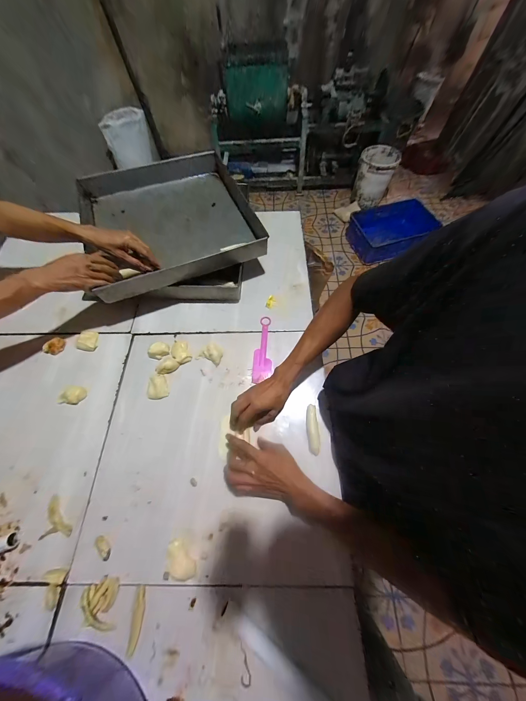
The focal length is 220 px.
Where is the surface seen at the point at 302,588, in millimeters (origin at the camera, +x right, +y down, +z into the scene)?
(67, 399, 371)

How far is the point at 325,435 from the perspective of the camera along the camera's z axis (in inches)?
18.37

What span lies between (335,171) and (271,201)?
684 mm

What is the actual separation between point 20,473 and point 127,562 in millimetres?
298

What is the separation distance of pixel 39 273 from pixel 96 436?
362mm

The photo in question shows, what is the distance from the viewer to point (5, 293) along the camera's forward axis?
0.438m

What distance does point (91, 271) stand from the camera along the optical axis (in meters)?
0.491

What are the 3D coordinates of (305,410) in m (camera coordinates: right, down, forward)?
(0.094, 0.135, 0.495)

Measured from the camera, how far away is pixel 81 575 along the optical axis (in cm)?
38.1

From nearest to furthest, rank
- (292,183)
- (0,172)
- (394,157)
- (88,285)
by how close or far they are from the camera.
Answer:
(88,285), (0,172), (394,157), (292,183)

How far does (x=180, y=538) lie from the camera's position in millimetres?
398

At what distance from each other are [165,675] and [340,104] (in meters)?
2.745

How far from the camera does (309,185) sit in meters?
2.201

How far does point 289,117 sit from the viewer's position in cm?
200.1

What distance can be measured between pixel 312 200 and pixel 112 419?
8.352ft

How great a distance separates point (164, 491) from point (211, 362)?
0.279 metres

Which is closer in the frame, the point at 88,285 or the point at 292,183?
the point at 88,285

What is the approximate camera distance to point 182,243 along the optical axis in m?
0.934

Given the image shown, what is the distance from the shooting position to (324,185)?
2231mm

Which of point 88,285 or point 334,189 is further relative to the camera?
point 334,189

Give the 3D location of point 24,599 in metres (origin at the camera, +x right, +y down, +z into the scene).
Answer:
(-0.397, 0.415, 0.368)

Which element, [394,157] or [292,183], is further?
[292,183]

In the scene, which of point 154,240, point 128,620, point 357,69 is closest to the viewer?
point 128,620
